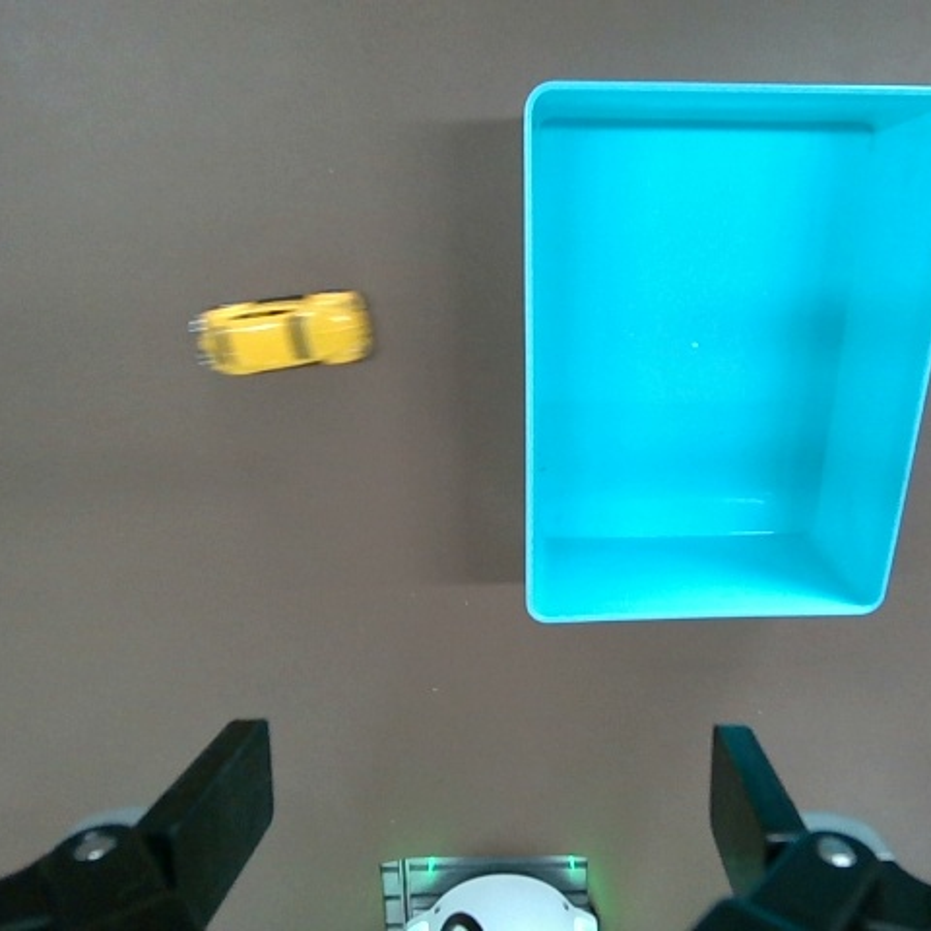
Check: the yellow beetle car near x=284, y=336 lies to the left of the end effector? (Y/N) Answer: Y.
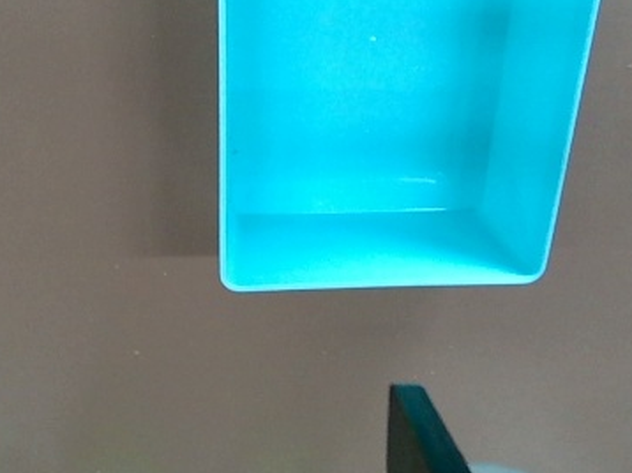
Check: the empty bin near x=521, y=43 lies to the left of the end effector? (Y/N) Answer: N.
